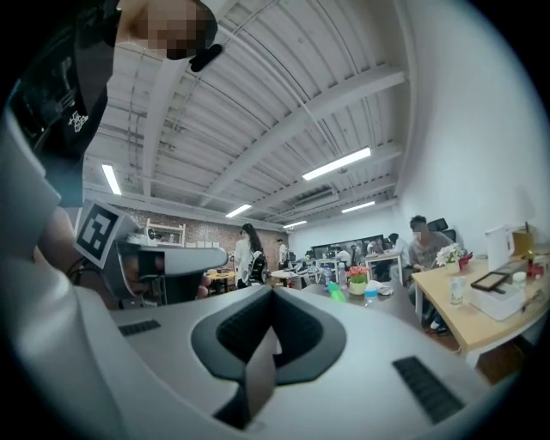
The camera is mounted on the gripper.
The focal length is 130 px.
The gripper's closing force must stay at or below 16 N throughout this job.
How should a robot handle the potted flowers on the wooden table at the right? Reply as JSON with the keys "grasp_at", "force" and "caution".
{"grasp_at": "the pot", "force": "gentle but secure", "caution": "keep it upright and avoid crushing the flowers"}
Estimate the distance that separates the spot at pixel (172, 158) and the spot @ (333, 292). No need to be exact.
3.3 metres
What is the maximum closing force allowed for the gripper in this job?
The maximum closing force allowed is 16 N.
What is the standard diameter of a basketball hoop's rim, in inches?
18 inches
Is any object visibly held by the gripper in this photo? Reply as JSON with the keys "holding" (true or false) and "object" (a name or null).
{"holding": false, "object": null}
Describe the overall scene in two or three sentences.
This is a wide fisheye view of a busy indoor workspace with a white beamed ceiling, long ceiling lights and a brick wall in the background. Several people are standing or sitting around tables covered with assorted items. Grey equipment fills the foreground, and a person in dark clothing leans in at the upper left.
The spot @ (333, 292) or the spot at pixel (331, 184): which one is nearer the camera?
the spot @ (333, 292)
